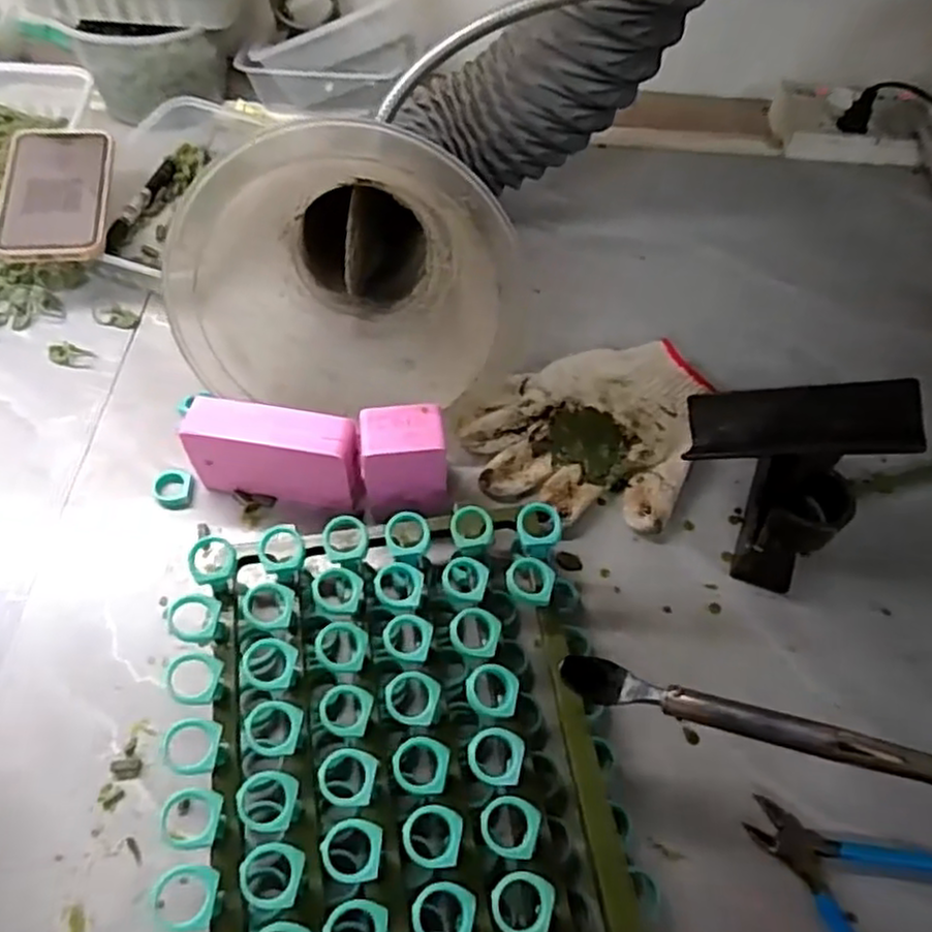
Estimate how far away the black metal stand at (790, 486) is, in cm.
47.5
